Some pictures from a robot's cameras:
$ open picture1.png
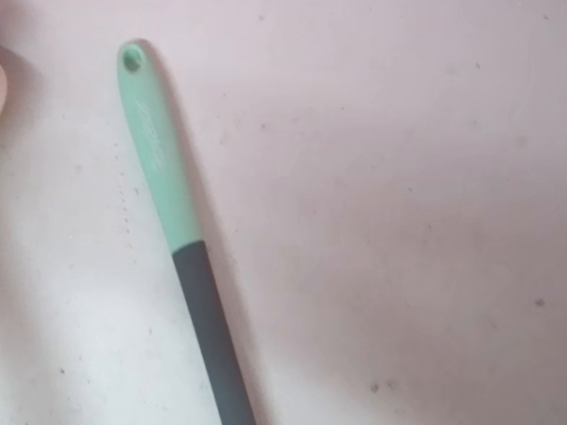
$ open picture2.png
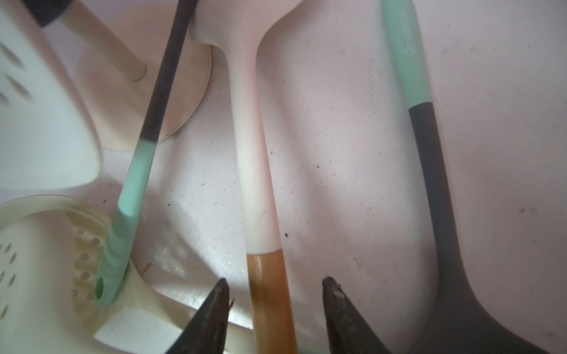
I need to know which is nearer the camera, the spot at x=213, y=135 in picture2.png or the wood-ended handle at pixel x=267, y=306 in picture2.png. the wood-ended handle at pixel x=267, y=306 in picture2.png
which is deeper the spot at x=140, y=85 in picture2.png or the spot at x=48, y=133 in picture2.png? the spot at x=140, y=85 in picture2.png
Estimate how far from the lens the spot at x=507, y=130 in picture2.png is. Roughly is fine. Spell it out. fourteen centimetres
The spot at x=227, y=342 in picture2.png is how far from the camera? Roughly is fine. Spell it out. eleven centimetres
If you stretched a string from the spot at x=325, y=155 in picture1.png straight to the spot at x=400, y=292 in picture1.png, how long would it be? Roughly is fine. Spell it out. six centimetres
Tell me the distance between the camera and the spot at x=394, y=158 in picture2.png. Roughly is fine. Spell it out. fourteen centimetres
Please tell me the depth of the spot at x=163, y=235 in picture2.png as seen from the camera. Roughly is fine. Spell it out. sixteen centimetres
